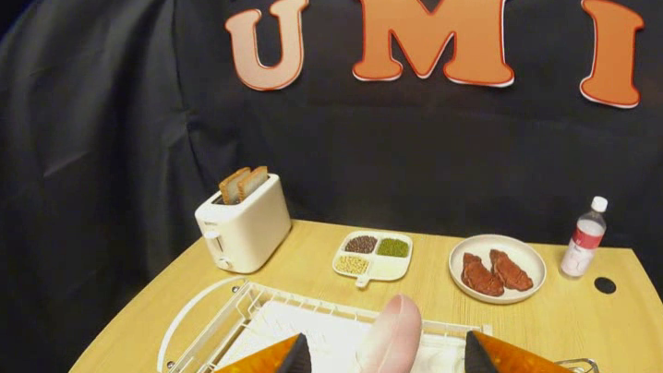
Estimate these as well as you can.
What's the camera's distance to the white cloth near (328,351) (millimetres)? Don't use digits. Three hundred sixty-five millimetres
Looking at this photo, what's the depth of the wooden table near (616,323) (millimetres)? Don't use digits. Two hundred seventy-eight millimetres
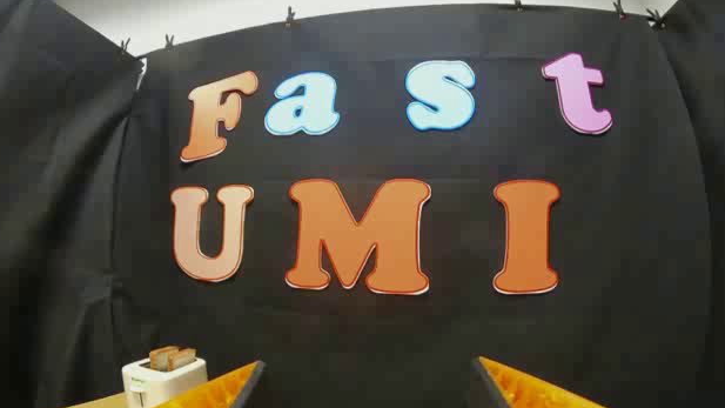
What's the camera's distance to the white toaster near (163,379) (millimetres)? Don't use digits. Five hundred sixty-three millimetres
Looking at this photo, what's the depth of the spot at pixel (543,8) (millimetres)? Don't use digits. Nine hundred thirty-three millimetres
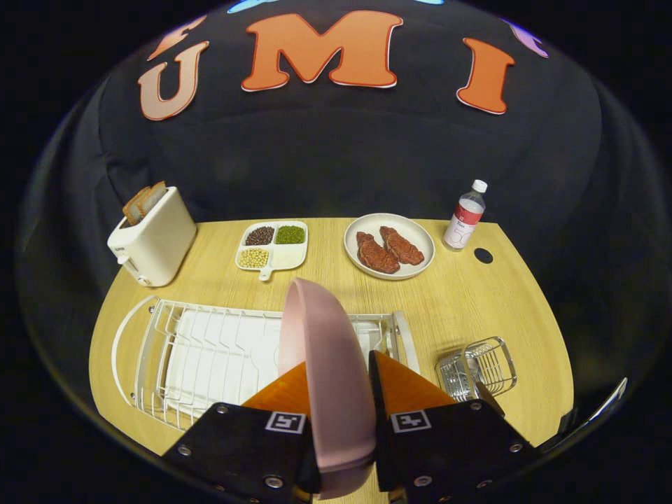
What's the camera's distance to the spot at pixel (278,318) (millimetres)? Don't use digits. Three hundred thirty-two millimetres
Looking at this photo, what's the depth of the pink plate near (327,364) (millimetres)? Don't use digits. Eighty-three millimetres
